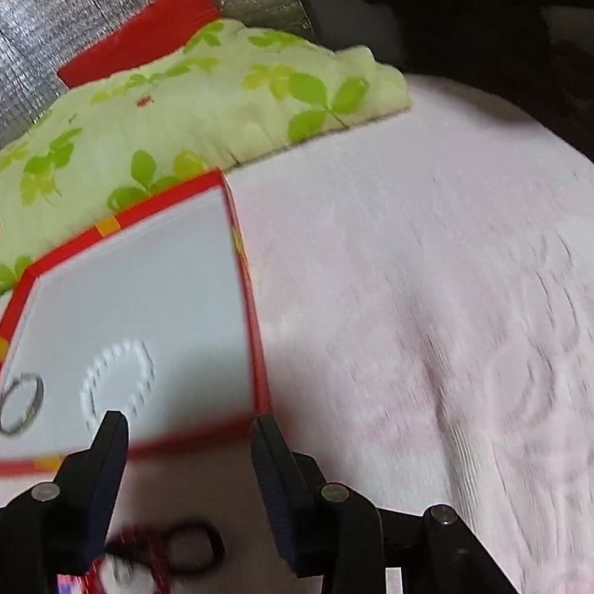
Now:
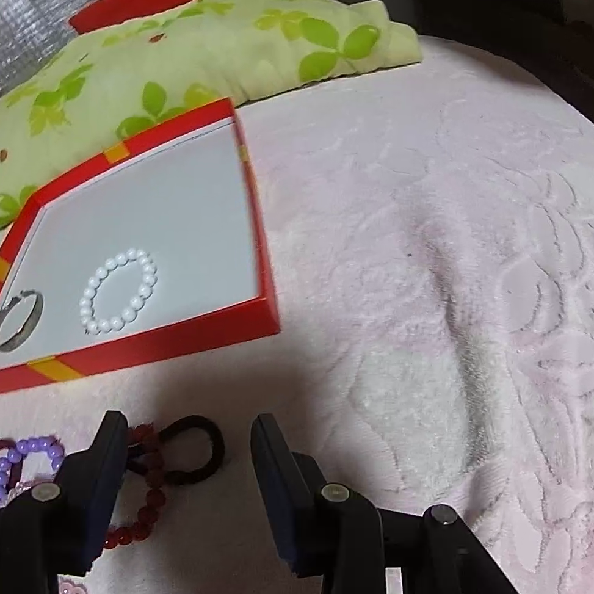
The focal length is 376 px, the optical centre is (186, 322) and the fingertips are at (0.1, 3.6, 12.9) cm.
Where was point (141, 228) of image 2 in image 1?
[135, 310]
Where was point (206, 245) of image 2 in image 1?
[201, 337]
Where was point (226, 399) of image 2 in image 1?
[225, 499]
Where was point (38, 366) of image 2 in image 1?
[43, 460]
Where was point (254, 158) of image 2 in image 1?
[245, 237]
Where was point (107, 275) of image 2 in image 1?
[104, 366]
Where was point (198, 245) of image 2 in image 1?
[193, 337]
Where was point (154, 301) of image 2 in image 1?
[152, 399]
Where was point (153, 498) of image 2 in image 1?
[158, 589]
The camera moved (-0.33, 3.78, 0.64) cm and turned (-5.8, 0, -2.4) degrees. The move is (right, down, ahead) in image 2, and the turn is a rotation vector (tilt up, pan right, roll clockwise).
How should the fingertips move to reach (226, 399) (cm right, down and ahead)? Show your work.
Same point in image 1: (225, 499)
Lens distortion: too large to triangulate
Depth by eye ≈ 18.3 cm
Right of the camera = (x − centre x) × depth ÷ focal length = (226 − 186) × 18.3 ÷ 376 = 1.9 cm
Down from the camera = (y − centre y) × depth ÷ focal length = (399 − 322) × 18.3 ÷ 376 = 3.7 cm
Offset = (right, down, depth) − fingertips = (1.9, 3.7, 18.3) − (0.1, 3.6, 12.9) = (1.8, 0.1, 5.4) cm
Between the fingers? no
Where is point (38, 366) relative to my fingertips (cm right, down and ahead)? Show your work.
Same point in image 1: (43, 460)
Lens distortion: too large to triangulate
Depth by eye ≈ 22.3 cm
Right of the camera ≈ -9.3 cm
Down from the camera ≈ 2.8 cm
Offset = (right, down, depth) − fingertips = (-9.3, 2.8, 22.3) − (0.1, 3.6, 12.9) = (-9.4, -0.8, 9.4) cm
Between the fingers? no
